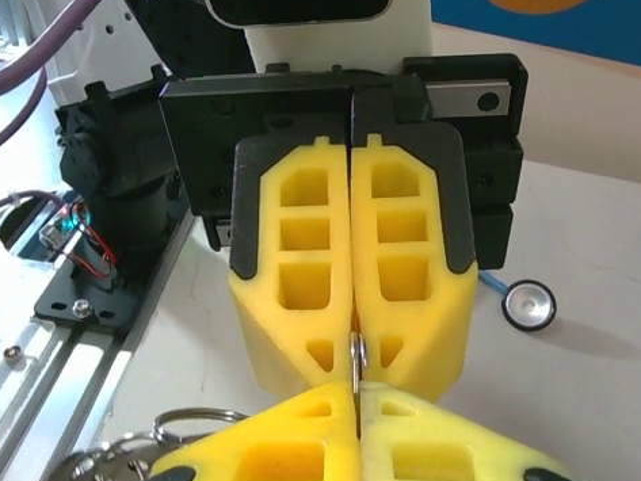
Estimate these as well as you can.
the spot at pixel [194, 33] depth: 9.3 in
depth at the spot at pixel [309, 184]: 4.8 in
camera range to the spot at pixel [300, 319]: 4.1 in
